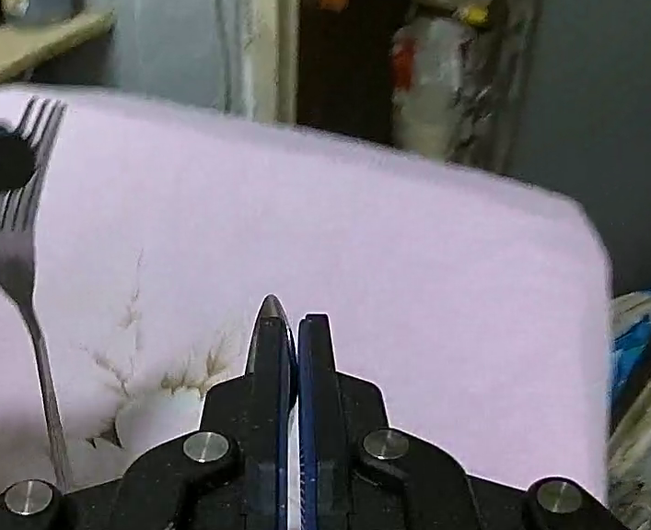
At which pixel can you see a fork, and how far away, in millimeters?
(17, 214), 163 millimeters

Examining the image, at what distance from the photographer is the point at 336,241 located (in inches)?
13.55

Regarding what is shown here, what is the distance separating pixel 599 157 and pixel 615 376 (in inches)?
16.53

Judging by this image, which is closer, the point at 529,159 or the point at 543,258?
the point at 543,258

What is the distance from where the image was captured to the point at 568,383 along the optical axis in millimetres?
266

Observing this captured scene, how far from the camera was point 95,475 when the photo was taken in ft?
0.73

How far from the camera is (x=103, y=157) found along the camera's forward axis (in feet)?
1.25

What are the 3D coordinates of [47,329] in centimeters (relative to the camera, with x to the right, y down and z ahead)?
(-15.0, 3.9, 28.2)

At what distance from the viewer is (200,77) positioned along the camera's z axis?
28.73 inches

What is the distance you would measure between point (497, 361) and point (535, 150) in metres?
0.84

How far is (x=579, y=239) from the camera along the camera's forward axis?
1.164 ft

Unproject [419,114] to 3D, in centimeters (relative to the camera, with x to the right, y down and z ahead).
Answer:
(27.4, -42.6, 157.3)

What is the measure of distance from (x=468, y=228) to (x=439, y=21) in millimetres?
1400

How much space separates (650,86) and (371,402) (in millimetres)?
1014

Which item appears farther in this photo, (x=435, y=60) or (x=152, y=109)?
(x=435, y=60)

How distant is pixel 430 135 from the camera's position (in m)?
1.61

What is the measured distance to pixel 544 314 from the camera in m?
0.30

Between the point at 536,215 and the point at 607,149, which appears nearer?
the point at 536,215
